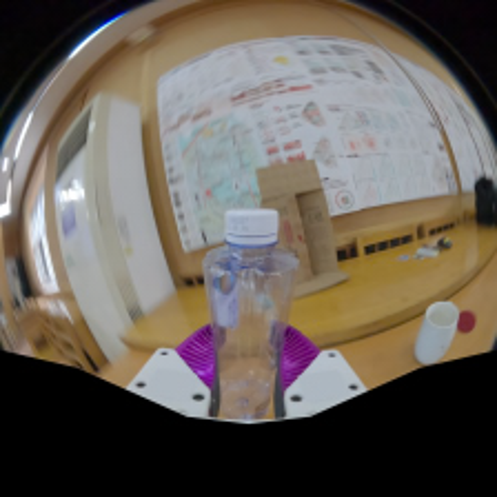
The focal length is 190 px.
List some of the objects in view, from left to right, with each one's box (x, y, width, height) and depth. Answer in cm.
1. white air conditioner: [55, 93, 120, 269], 60.1 cm
2. brown cardboard box: [257, 162, 91, 135], 59.6 cm

